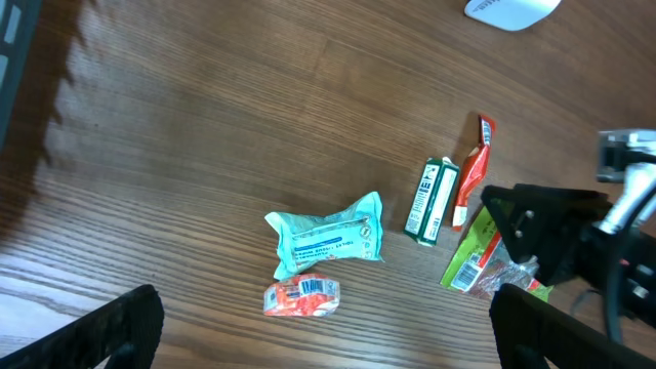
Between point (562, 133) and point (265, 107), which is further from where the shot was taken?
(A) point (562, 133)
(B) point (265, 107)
A
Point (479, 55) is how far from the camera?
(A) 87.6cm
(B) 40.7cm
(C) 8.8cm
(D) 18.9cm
B
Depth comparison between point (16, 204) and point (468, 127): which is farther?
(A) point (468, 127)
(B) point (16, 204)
A
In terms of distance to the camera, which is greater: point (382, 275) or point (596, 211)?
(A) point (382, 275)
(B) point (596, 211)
A
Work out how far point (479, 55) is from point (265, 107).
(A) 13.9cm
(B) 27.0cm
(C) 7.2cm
B
